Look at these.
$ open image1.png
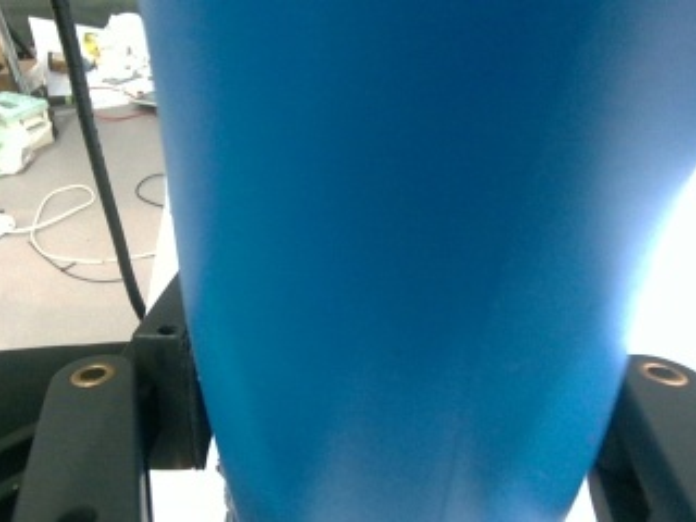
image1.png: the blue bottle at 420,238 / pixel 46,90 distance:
2.92 m
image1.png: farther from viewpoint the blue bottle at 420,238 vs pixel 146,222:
pixel 146,222
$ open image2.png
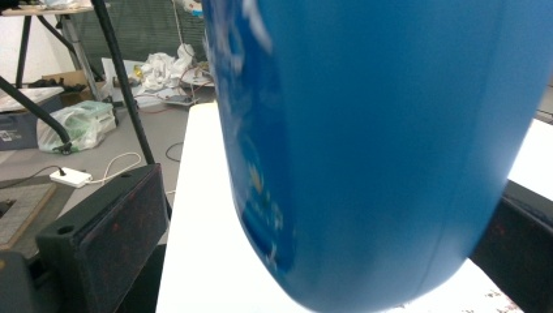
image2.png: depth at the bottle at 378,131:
0.06 m
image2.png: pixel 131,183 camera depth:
0.08 m
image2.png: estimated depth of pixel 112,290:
0.06 m
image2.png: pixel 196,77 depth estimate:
2.60 m
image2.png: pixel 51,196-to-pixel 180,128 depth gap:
0.58 m
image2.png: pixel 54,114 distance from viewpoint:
1.94 m
